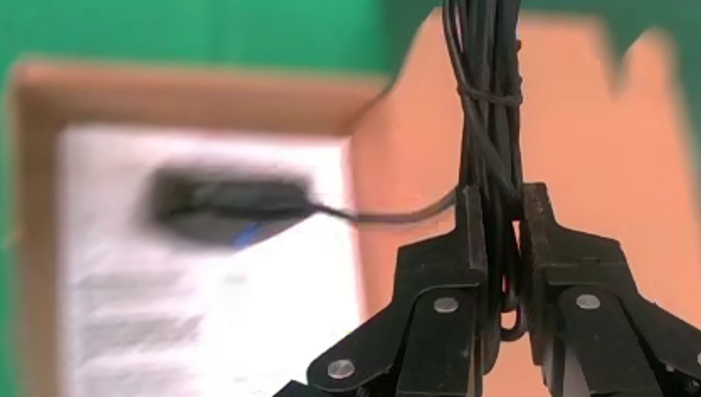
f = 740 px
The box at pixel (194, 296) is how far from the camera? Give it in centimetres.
~36 cm.
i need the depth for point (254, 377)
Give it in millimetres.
~365 mm.
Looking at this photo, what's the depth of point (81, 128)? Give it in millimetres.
~359 mm.
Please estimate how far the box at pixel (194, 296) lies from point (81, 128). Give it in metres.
~0.09 m.
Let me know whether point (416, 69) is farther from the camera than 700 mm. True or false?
False.
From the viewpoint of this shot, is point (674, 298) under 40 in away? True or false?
True.
